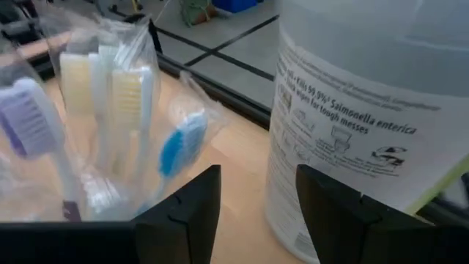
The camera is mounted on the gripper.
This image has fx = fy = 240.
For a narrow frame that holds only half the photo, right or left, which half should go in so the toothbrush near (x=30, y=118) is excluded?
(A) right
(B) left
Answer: (A) right
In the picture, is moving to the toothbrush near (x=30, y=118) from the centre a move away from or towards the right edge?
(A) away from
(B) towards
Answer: (A) away from
